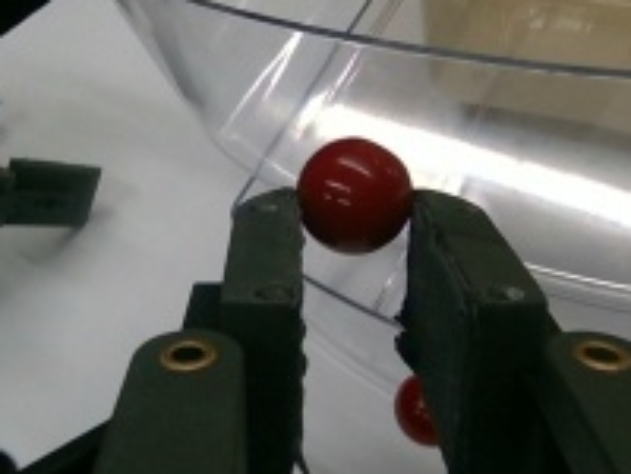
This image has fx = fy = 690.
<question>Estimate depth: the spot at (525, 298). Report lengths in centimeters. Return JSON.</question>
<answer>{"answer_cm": 7.6}</answer>
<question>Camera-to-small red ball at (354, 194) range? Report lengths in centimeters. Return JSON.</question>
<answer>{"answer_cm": 10.9}</answer>
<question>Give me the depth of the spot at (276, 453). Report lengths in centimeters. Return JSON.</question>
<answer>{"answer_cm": 8.0}</answer>
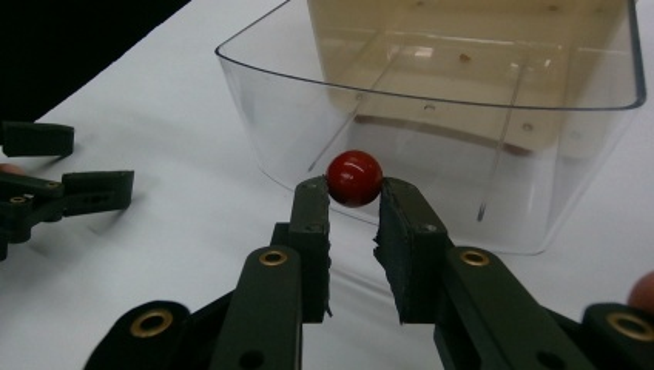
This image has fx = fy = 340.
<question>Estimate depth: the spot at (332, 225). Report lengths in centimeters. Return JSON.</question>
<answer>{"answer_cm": 17.9}</answer>
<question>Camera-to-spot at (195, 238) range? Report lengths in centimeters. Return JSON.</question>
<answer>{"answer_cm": 19.2}</answer>
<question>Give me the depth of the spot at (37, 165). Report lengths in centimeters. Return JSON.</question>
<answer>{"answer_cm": 25.6}</answer>
